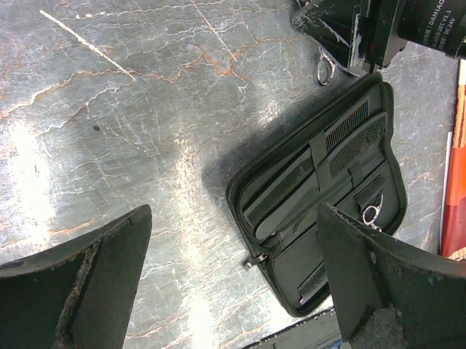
Of the two candidates, the black fabric pouch at pixel [287, 270] and the flat black straight comb at pixel [280, 190], the one nearest the TCP is the flat black straight comb.
